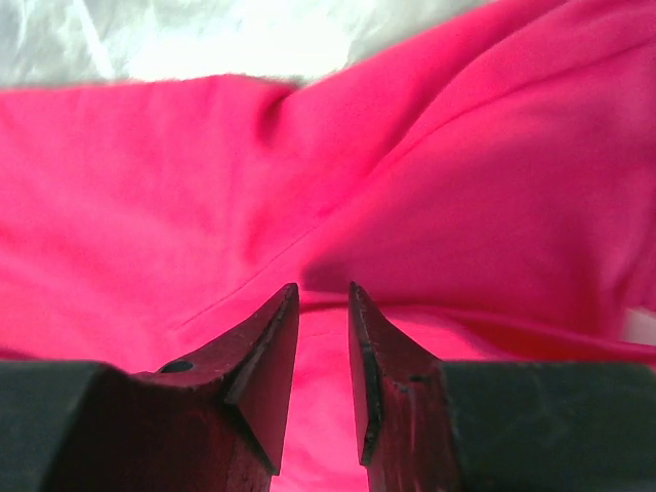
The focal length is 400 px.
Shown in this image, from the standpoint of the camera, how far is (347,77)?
12.6cm

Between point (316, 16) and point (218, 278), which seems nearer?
point (316, 16)

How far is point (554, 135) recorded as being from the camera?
0.387 feet

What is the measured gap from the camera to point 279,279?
155mm

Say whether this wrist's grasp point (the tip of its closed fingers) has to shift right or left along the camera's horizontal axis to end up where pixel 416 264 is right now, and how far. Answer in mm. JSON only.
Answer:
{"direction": "right", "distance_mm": 34}

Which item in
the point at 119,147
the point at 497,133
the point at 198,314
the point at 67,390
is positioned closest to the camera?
the point at 67,390

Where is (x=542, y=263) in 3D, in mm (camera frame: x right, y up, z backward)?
(69, -7, -134)

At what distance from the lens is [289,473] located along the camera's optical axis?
203mm

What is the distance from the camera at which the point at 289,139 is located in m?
0.14

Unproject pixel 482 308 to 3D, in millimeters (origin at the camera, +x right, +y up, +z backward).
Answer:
(52, -23, -143)

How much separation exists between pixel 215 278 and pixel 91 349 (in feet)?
0.33

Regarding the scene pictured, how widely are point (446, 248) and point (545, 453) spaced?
111 mm

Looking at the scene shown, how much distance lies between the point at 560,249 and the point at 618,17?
6.7cm

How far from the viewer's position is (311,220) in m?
0.14

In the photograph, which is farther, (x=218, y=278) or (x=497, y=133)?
(x=218, y=278)

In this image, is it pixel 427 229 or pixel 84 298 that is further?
pixel 84 298

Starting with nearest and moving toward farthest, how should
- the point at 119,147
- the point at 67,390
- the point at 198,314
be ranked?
the point at 67,390 < the point at 119,147 < the point at 198,314

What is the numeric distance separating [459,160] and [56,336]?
8.56 inches

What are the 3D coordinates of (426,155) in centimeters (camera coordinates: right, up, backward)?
(2.9, 2.8, -12.7)

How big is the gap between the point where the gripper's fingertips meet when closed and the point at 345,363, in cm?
3.9

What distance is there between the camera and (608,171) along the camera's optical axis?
12.1 centimetres

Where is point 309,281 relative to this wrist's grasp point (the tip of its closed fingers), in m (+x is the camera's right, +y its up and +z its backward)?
(-0.005, 0.004, -0.004)

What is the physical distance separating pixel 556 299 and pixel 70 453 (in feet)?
0.47

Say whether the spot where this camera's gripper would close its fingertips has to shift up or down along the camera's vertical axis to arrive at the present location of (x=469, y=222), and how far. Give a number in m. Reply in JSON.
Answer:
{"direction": "up", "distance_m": 0.025}

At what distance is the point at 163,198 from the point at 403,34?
10.4cm

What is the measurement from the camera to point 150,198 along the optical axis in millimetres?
156

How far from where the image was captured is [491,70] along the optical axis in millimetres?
115
